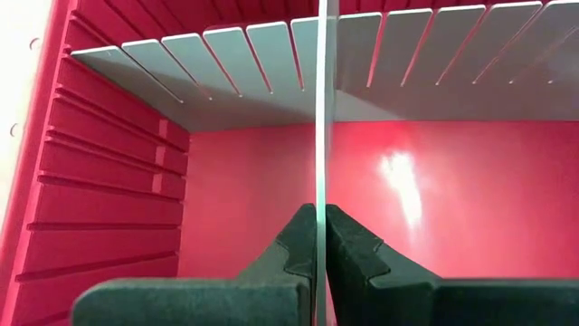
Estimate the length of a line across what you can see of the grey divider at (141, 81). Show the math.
Physical size: about 11.4 cm
Opposite edges: (90, 49), (191, 113)
Size in the image = sqrt((191 - 90)^2 + (113 - 49)^2) = 120 px
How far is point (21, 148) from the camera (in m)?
0.191
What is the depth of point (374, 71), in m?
0.236
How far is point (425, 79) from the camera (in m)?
0.242
